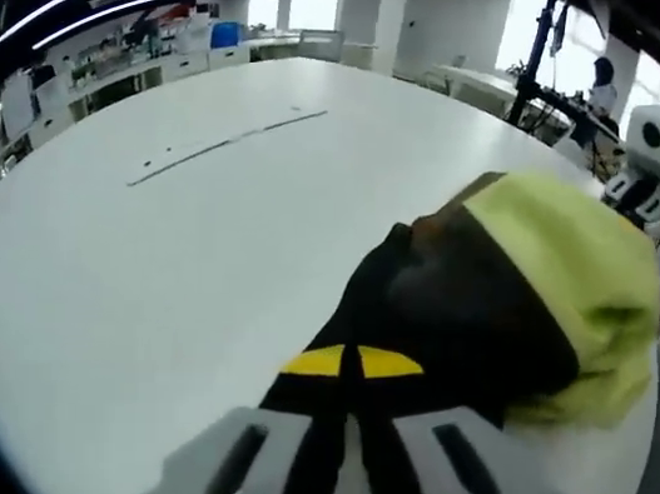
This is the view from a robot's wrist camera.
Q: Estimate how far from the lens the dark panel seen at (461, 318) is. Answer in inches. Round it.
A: 4
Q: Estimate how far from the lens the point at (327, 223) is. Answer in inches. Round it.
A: 8
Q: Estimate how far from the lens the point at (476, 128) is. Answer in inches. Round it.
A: 17
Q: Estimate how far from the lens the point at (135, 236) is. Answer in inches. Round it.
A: 7
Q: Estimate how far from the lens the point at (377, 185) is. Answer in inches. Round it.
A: 9
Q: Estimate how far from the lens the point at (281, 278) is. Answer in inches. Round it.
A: 6
